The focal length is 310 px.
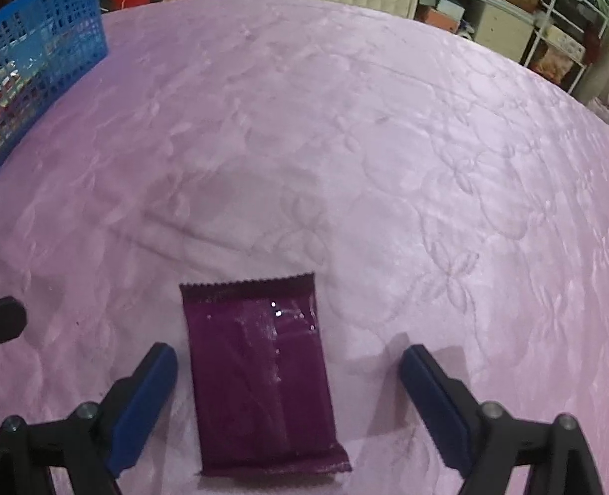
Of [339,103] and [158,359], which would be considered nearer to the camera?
[158,359]

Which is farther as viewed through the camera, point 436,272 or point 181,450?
point 436,272

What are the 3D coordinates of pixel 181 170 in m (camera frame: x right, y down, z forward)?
(-0.067, -0.043, 0.154)

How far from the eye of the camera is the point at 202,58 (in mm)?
221

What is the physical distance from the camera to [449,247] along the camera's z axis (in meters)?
0.139

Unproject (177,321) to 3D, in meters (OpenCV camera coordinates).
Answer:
(-0.052, 0.030, 0.114)

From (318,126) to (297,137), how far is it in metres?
0.017

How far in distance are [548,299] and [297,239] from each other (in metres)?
0.144

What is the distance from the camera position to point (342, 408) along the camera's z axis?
0.103m

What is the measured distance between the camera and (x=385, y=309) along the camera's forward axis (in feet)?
0.403

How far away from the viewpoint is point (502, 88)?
0.236m

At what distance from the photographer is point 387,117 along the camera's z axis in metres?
0.185

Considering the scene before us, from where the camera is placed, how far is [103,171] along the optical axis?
153mm

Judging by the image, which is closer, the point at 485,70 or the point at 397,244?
the point at 397,244

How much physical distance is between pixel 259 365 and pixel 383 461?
6.2 centimetres

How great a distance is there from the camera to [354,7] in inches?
12.24

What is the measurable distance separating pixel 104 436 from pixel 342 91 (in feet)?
0.746
